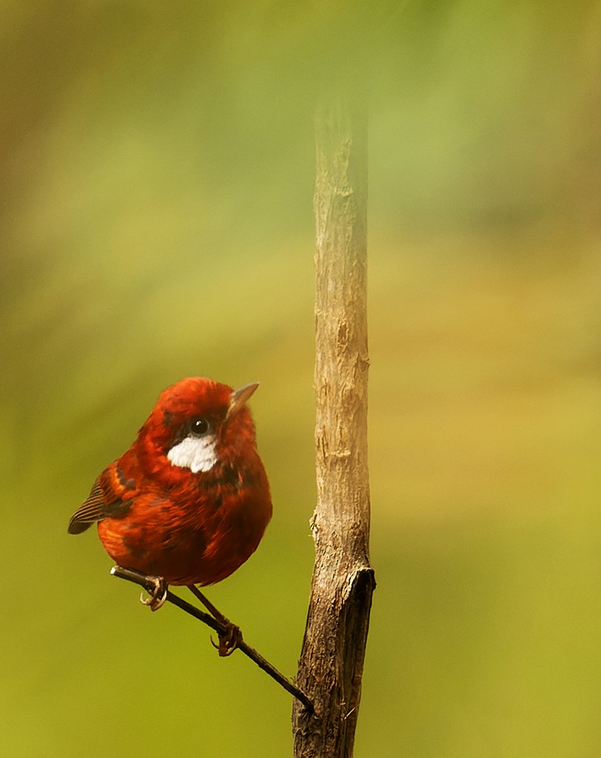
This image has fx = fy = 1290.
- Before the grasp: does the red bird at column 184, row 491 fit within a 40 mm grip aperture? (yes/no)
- no
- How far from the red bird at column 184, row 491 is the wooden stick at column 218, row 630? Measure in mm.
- 51 mm
